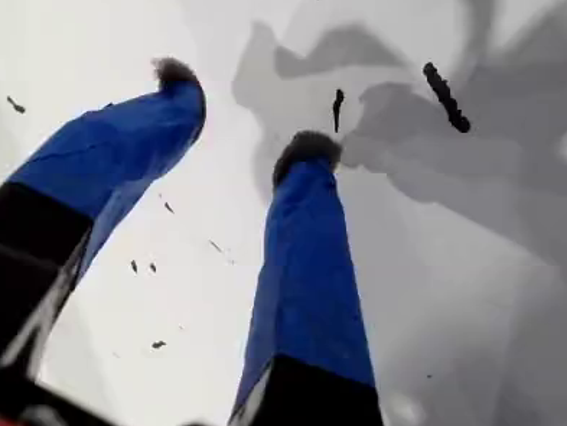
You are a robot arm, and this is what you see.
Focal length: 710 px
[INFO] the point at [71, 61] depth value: 0.23 m.
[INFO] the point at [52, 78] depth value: 0.24 m.
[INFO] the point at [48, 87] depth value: 0.24 m.
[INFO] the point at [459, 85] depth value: 0.14 m.
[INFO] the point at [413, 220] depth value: 0.16 m.
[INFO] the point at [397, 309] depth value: 0.17 m.
